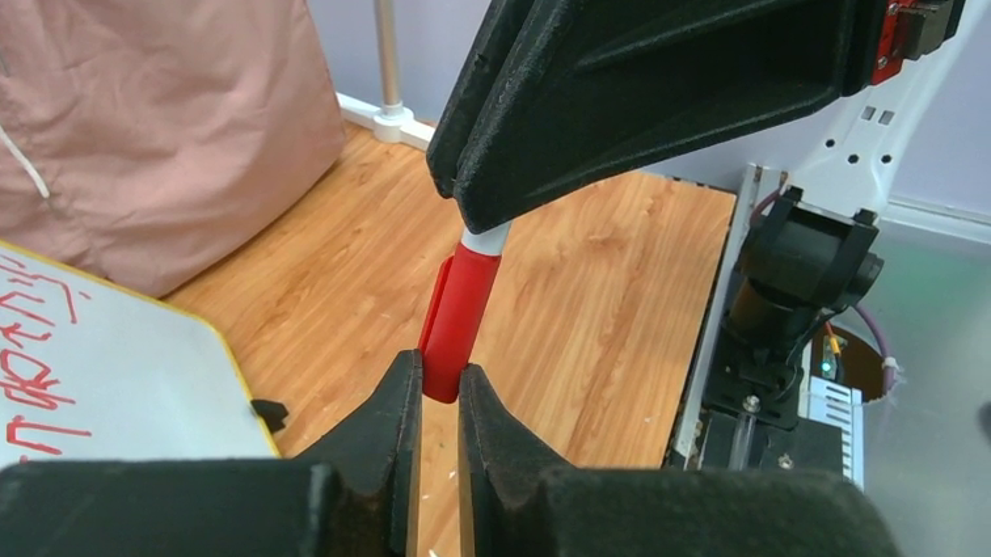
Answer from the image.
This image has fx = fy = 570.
If the camera had to dodge the whiteboard at (x=43, y=367), which way should it dodge, left or right?
right

If air were blown at the whiteboard at (x=43, y=367) from the photo's middle outward, which way would the whiteboard at (x=43, y=367) be pushed, right or left?
left

